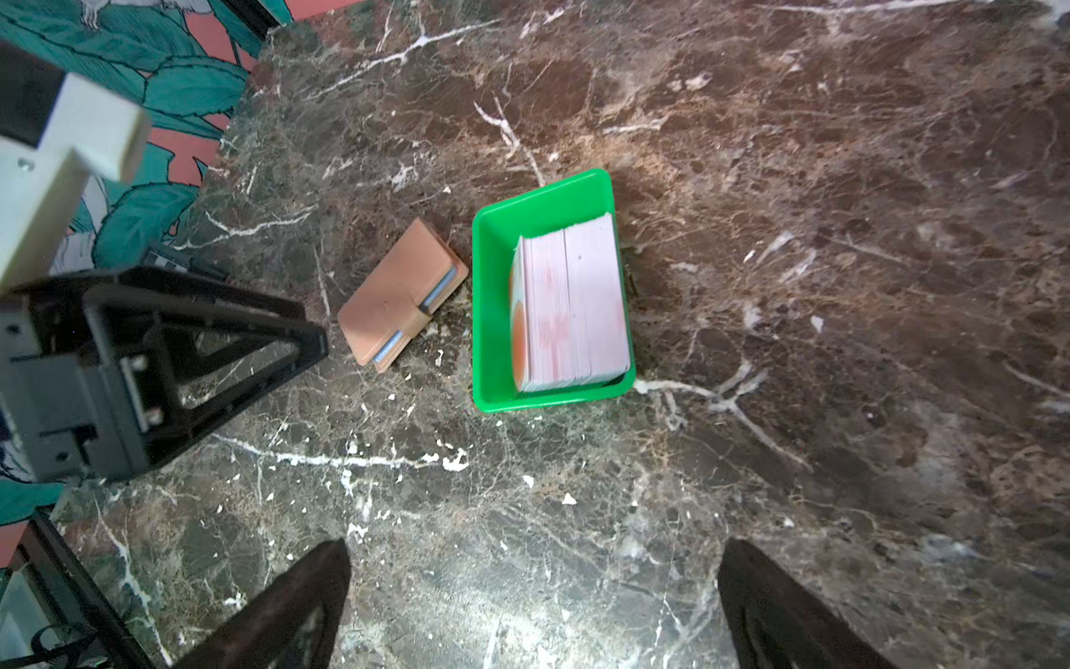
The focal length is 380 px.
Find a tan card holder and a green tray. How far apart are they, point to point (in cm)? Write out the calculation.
Tan card holder: pixel (421, 270), depth ~ 28.9 cm
Green tray: pixel (574, 200), depth ~ 24.1 cm
Offset in the image plane ~ 11.7 cm
Depth offset = 28.9 - 24.1 = 4.8 cm
Straight-line distance = sqrt(offset in the image plane**2 + depth offset**2) = sqrt(11.7**2 + 4.8**2) = 12.6 cm
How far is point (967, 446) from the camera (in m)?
0.166
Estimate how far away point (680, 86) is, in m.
0.270
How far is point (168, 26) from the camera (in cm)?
51.2
